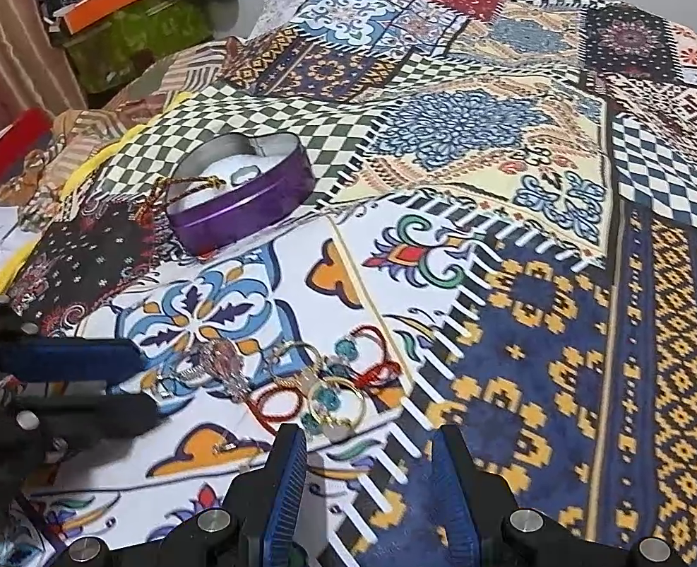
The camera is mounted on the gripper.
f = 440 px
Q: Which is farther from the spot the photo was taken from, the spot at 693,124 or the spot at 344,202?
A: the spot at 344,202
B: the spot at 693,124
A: B: the spot at 693,124
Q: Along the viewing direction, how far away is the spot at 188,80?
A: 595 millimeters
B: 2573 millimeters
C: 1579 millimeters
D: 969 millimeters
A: D: 969 millimeters
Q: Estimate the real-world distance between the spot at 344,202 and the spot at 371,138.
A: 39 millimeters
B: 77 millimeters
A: B: 77 millimeters
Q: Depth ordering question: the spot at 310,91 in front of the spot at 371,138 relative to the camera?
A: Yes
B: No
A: B: No
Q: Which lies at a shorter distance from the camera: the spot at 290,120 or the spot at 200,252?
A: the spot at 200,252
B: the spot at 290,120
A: A: the spot at 200,252
